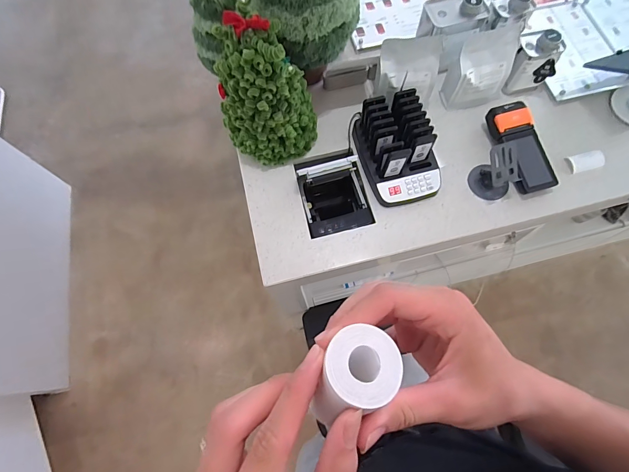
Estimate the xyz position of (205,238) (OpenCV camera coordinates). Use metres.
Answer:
(-0.469, 0.013, 1.549)

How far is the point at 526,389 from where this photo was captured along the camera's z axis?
0.235 meters

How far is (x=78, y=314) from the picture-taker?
1.438m

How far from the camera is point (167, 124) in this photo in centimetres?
177.0

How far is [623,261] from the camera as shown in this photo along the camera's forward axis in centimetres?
128.0

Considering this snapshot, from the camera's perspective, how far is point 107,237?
1.537 meters

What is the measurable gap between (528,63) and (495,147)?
0.230 metres

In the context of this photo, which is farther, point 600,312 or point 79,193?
point 79,193

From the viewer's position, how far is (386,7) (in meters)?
0.928

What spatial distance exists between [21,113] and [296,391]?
90.30 inches

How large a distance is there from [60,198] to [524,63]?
171.2 centimetres

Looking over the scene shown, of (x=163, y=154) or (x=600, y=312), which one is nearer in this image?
(x=600, y=312)

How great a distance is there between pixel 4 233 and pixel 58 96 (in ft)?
3.031

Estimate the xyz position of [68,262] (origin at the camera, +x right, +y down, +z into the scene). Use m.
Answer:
(-1.025, 0.111, 1.515)

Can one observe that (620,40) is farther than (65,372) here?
No

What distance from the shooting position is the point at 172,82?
1962mm

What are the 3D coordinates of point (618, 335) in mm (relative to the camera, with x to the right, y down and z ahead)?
(1091, 356, 1239)

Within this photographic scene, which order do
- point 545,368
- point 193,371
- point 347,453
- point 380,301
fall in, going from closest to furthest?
point 347,453 < point 380,301 < point 545,368 < point 193,371

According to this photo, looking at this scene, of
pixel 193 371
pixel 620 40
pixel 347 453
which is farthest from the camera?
pixel 193 371

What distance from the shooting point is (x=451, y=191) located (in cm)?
76.0

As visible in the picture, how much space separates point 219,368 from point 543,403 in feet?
4.279

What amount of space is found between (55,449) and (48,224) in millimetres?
826

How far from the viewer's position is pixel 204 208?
1601mm
